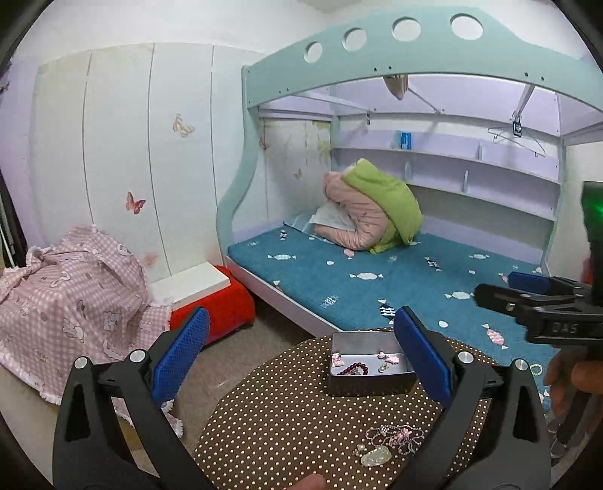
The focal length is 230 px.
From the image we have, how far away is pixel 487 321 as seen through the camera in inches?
27.87

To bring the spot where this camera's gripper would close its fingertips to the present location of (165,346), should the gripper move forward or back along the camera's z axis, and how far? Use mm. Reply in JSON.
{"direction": "back", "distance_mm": 59}

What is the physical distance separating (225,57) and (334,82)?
0.852m

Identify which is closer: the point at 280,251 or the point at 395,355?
the point at 395,355

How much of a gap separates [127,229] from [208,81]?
0.993 meters

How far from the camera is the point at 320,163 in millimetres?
1925

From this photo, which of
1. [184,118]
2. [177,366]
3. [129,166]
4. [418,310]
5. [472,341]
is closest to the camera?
[177,366]

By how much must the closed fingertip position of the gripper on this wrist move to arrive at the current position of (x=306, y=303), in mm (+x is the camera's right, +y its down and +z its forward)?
(22, 234, 870)

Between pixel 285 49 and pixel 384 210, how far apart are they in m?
1.081

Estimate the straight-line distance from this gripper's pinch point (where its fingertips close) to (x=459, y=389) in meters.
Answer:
0.096

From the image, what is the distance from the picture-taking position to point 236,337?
1309mm

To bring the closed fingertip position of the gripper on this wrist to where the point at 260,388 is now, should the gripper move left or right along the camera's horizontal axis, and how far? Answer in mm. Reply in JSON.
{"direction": "left", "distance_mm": 69}

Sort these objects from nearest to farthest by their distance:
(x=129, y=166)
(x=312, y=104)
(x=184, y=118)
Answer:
(x=129, y=166) < (x=184, y=118) < (x=312, y=104)

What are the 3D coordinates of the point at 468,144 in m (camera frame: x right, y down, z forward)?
(1.130, -0.667, 1.163)

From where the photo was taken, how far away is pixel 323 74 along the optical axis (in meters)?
0.827

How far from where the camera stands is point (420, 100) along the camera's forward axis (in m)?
1.289

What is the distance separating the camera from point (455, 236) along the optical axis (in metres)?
1.449

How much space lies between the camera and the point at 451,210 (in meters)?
1.416

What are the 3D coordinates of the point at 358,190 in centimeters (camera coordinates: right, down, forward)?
(34.7, -31.9, 137.1)

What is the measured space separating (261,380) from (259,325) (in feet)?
3.712

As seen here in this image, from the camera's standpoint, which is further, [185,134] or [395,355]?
[185,134]

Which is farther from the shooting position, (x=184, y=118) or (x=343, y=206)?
(x=343, y=206)

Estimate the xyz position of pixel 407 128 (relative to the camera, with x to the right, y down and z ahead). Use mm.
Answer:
(800, -866, 1471)

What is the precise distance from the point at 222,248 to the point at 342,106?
1.548 metres

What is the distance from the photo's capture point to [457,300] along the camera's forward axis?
87.8 centimetres

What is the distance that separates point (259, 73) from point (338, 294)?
1.321m

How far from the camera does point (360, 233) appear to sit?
1364mm
